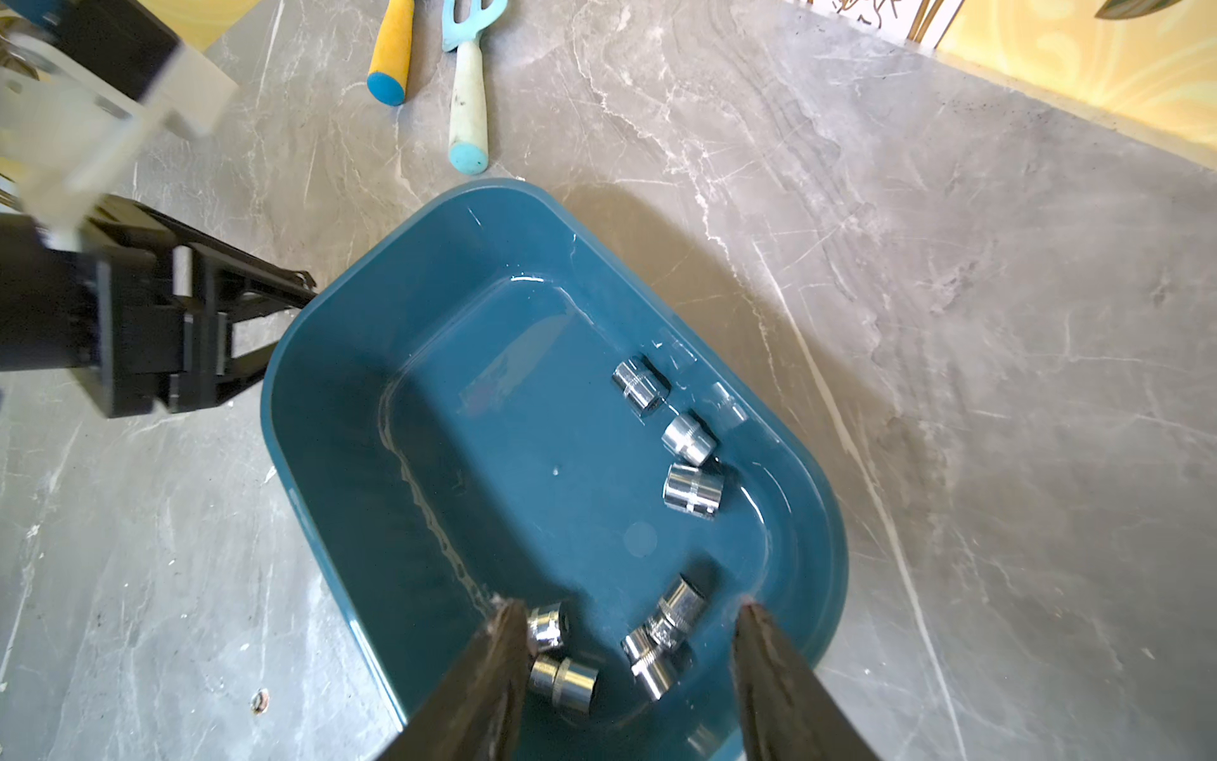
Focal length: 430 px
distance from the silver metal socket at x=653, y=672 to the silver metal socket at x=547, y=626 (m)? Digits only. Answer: 0.051
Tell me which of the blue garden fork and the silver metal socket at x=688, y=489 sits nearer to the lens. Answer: silver metal socket
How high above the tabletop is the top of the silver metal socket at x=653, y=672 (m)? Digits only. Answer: 0.016
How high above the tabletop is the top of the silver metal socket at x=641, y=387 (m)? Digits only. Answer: 0.022
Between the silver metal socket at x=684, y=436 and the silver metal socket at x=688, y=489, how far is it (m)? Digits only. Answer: 0.024
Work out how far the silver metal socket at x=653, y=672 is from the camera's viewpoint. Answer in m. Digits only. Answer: 0.185
